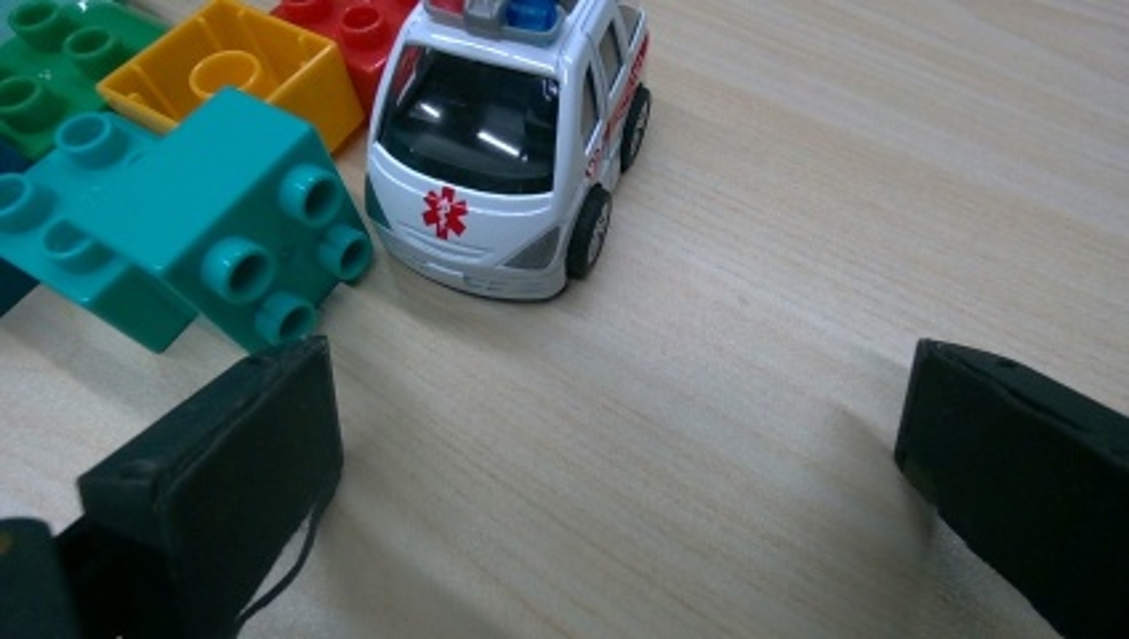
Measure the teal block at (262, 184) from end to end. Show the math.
True size ≈ 3.2 cm
Edge pixels: (180, 297), (307, 123)
Size in pixels = √((307 − 180)² + (297 − 123)²) = 215 px
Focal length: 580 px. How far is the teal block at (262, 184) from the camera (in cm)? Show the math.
Distance = focal length × true size / size in pixels = 580 × 3.2 / 215 = 8.6 cm
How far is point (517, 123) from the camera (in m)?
0.093
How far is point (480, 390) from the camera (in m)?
0.103
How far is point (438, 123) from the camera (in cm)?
9.5
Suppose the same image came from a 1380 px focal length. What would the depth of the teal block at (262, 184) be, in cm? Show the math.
Distance = focal length × true size / size in pixels = 1380 × 3.2 / 215 = 20.5 cm
